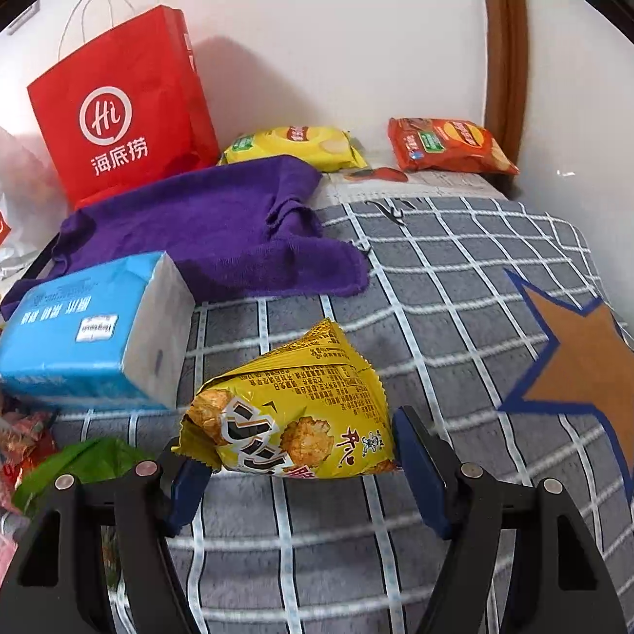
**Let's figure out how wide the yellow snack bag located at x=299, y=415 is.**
0.041 m.

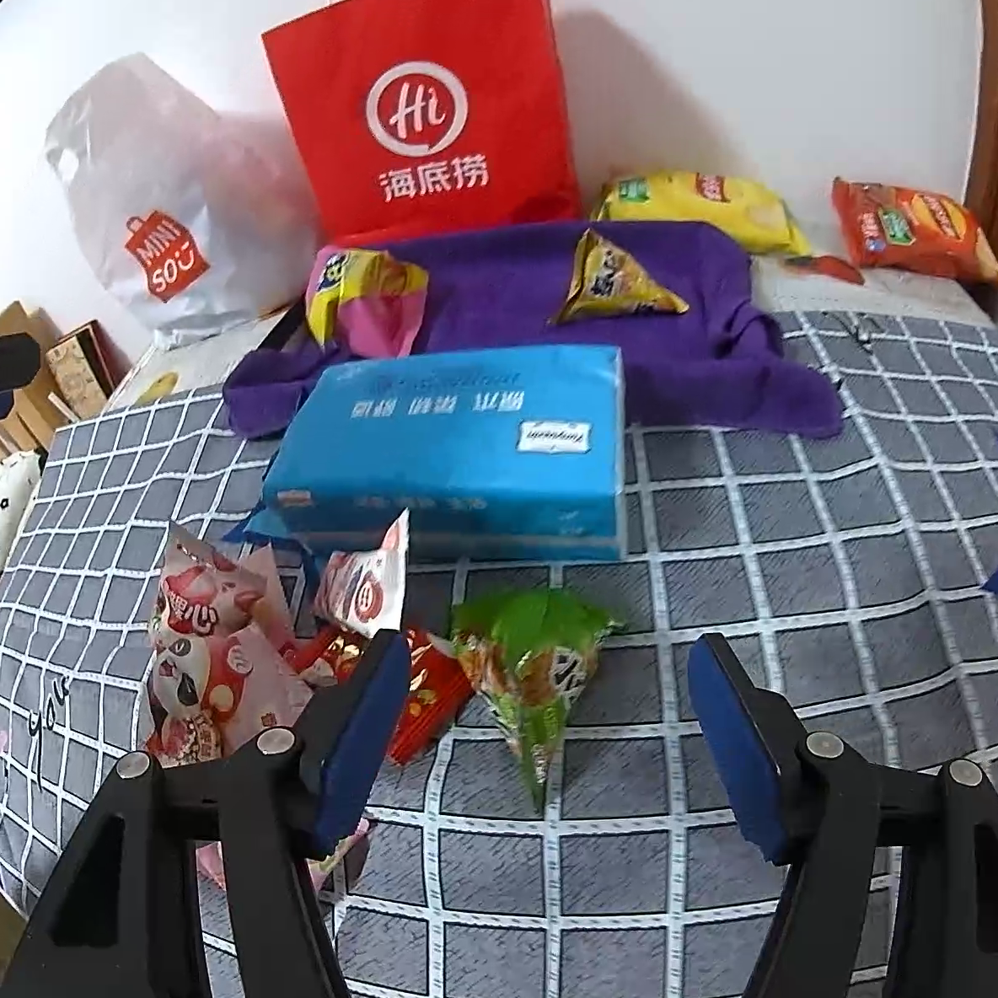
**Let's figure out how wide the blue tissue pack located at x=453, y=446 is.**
0.093 m.

